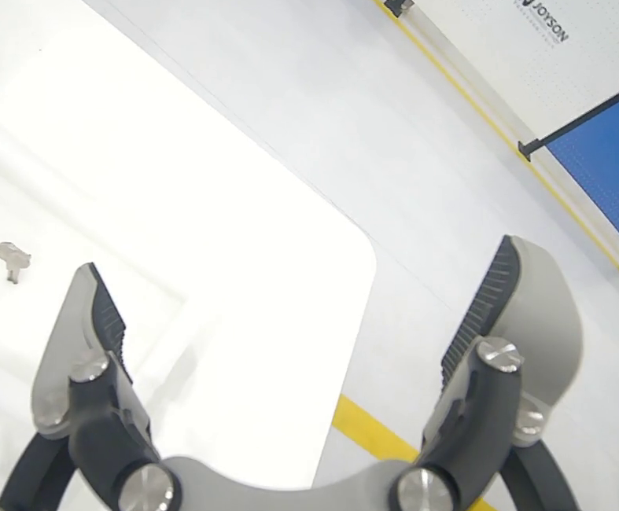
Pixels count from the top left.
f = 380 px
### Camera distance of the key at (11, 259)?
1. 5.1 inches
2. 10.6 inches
2

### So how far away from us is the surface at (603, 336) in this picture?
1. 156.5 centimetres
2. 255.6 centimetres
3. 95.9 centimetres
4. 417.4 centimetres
2

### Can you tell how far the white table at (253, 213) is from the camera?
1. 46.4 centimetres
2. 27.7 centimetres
1

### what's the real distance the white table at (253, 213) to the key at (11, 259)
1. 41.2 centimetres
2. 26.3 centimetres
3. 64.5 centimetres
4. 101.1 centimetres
2

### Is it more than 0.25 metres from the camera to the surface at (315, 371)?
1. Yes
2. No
1

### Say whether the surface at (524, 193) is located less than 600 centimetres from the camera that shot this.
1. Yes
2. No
1

